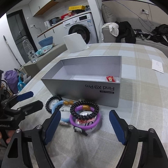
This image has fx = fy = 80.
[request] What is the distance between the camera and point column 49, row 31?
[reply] 152.0 cm
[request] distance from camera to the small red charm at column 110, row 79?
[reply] 17.4 cm
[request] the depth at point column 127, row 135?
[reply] 5.7 cm
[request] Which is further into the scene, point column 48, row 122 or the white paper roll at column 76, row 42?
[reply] the white paper roll at column 76, row 42
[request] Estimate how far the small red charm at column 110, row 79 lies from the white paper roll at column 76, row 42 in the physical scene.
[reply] 37.0 cm
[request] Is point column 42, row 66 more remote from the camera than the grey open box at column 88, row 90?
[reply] yes
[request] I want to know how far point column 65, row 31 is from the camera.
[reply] 131.3 cm
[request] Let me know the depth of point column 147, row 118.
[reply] 10.2 cm
